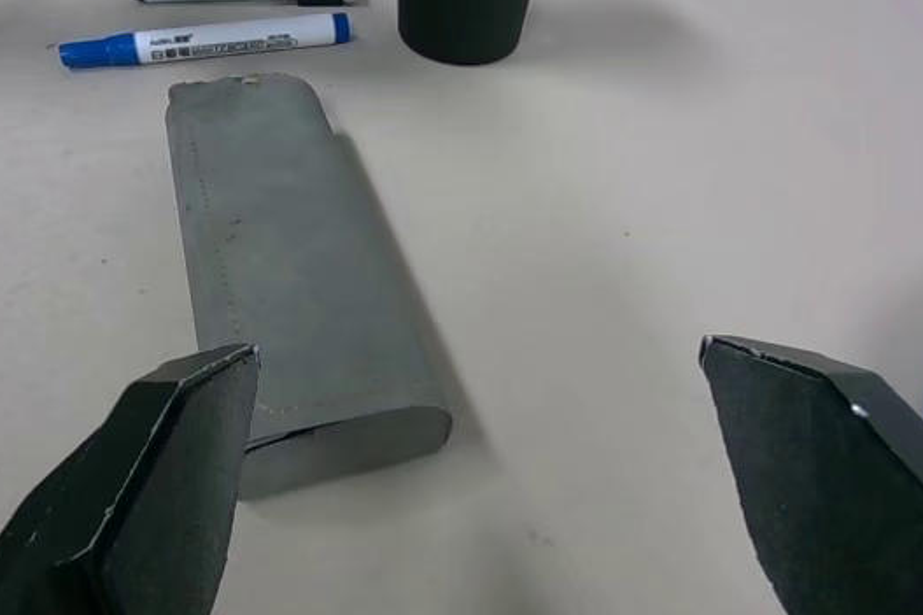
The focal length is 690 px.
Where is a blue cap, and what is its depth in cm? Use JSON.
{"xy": [116, 49], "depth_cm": 28.8}
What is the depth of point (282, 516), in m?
0.171
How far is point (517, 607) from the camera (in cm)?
16.2
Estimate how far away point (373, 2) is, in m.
0.343
